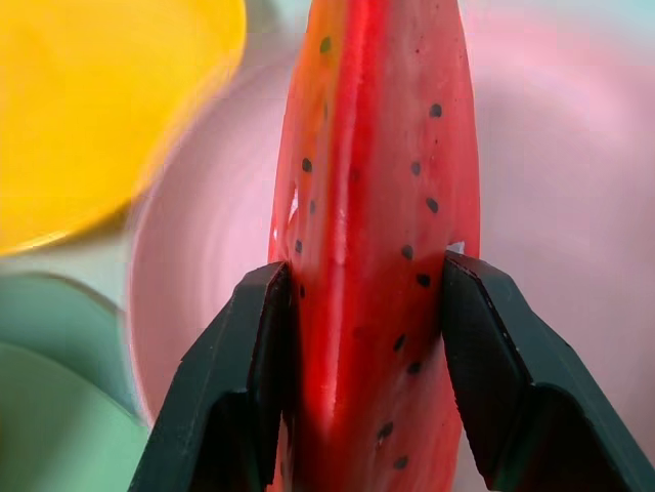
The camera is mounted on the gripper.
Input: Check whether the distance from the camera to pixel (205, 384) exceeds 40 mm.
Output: Yes.
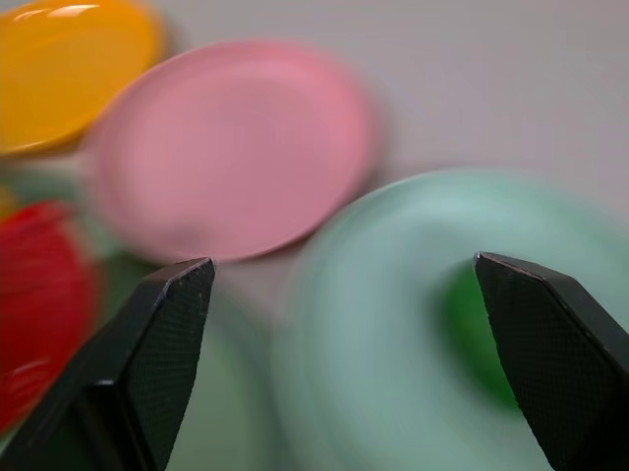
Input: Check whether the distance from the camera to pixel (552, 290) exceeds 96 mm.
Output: No.
